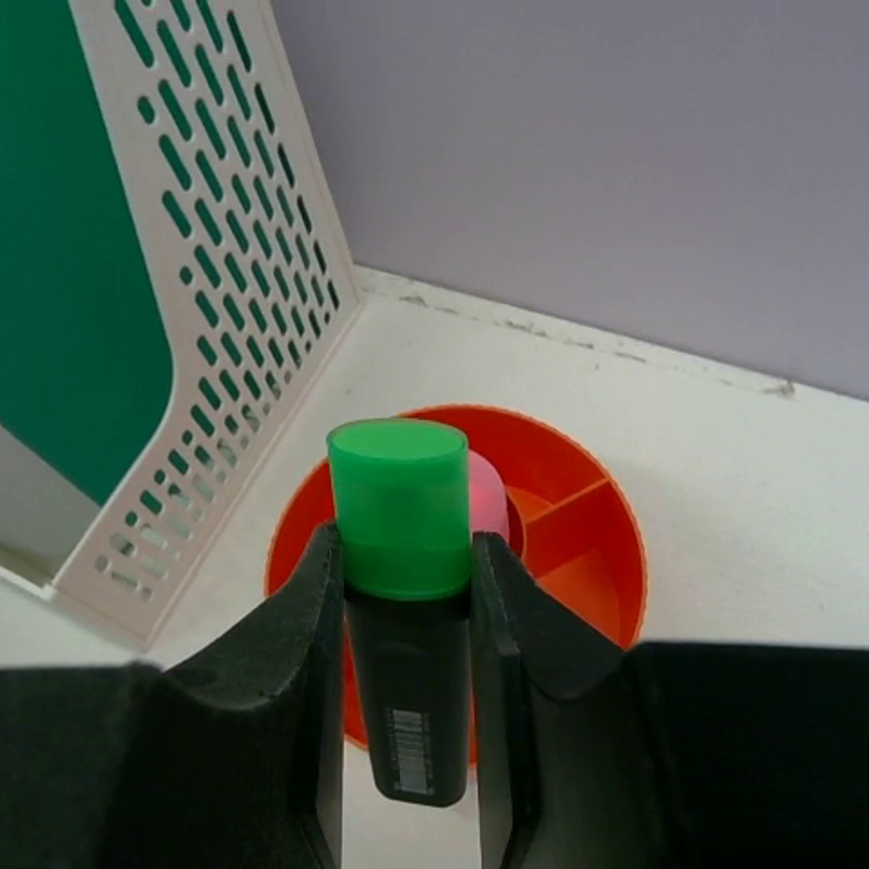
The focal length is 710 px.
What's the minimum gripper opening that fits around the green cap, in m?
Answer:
0.024 metres
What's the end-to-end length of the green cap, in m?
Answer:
0.036 metres
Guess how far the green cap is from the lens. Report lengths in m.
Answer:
0.125 metres
